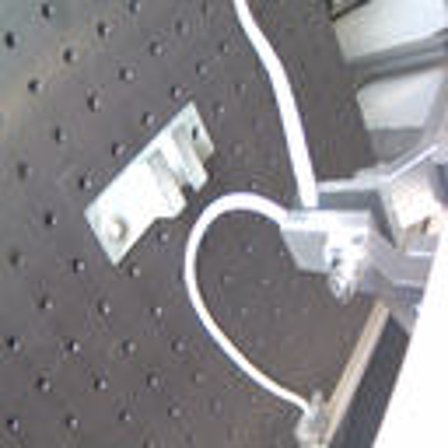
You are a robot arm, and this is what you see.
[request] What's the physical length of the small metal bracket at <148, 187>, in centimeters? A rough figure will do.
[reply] Roughly 9 cm at its longest.
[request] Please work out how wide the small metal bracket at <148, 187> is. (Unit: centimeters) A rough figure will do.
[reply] It's about 4 cm across.
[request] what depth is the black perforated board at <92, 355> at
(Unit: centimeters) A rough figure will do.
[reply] I'd estimate 21 cm.
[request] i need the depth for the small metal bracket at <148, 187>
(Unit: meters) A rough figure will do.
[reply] 0.21 m.
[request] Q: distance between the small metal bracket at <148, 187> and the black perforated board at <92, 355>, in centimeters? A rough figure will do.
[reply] They're about 8 cm apart.
